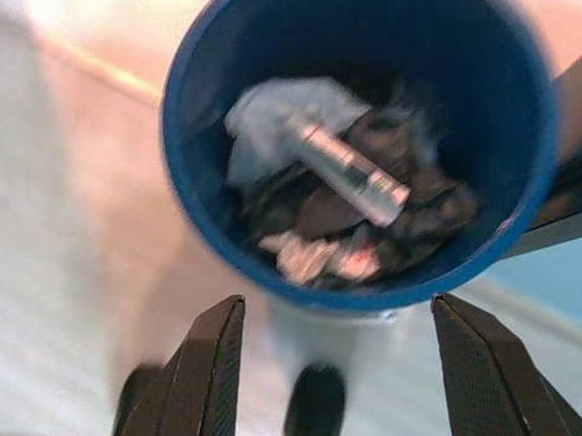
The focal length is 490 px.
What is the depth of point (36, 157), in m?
0.66
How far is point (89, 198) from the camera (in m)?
0.65
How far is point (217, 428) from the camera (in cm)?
7.8
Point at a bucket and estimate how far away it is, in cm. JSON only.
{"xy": [287, 14], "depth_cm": 43.0}
